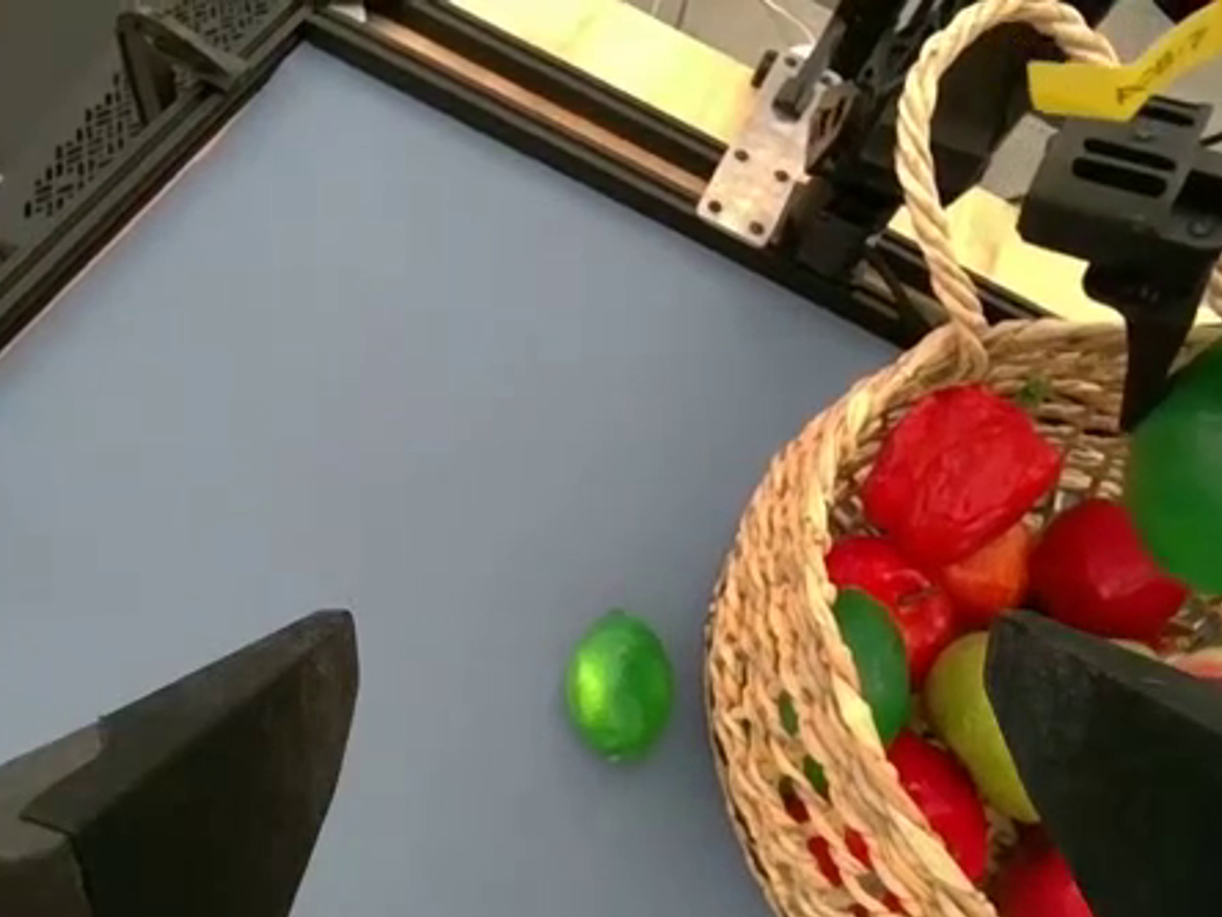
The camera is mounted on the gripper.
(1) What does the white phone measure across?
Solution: I can't spot any white phone.
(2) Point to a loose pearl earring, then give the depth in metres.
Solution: I can't answer that: there isn't a loose pearl earring in the photo.
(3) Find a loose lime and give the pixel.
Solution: (x=623, y=684)
